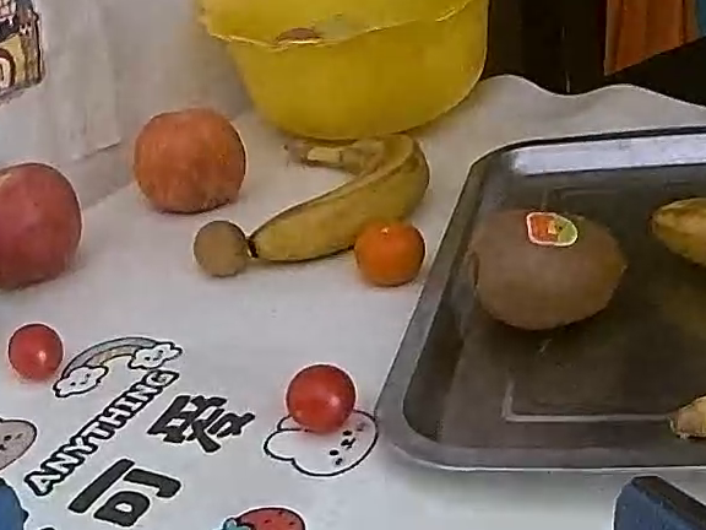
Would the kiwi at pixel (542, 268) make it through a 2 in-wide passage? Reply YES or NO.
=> NO
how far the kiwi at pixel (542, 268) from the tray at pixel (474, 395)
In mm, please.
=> 57 mm
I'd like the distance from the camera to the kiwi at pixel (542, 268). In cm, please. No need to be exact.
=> 36 cm
